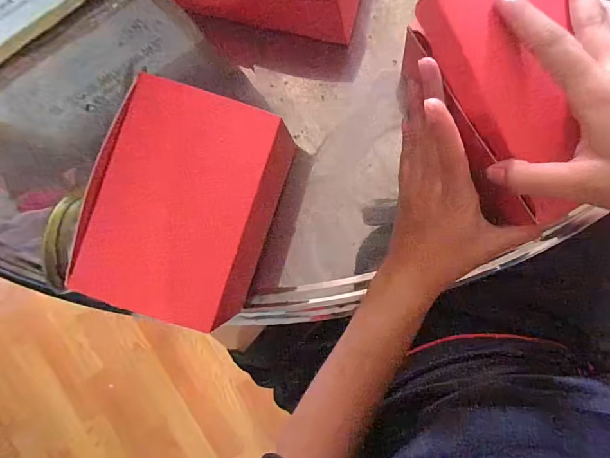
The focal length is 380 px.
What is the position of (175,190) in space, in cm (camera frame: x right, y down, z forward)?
(-8.3, -2.5, 25.6)

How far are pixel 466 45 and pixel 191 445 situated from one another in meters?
1.397

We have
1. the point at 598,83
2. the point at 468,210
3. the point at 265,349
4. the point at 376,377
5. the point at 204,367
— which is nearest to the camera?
the point at 598,83

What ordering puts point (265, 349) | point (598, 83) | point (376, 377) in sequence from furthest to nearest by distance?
point (265, 349)
point (376, 377)
point (598, 83)

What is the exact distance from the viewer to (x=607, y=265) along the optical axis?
383mm

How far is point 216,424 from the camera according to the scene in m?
1.233

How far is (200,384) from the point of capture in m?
1.221

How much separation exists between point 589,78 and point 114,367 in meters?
1.391

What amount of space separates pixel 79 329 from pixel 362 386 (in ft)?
3.975

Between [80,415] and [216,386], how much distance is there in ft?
1.504

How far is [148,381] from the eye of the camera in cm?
124.6

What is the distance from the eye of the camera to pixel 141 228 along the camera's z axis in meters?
0.255

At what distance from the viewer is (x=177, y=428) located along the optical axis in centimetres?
125.9

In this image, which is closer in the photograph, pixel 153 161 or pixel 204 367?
pixel 153 161

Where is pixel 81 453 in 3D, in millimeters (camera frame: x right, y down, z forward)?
(-721, 733, 1309)

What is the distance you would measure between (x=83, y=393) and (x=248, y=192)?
1.330 metres

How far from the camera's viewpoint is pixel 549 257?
396 mm

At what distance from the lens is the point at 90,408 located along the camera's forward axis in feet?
4.216

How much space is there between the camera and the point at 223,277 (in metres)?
0.251

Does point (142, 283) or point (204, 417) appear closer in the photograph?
point (142, 283)

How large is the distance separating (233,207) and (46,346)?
133.6cm

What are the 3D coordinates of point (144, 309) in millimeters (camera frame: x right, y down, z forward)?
(-100, 50, 247)

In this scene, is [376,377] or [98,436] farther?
[98,436]
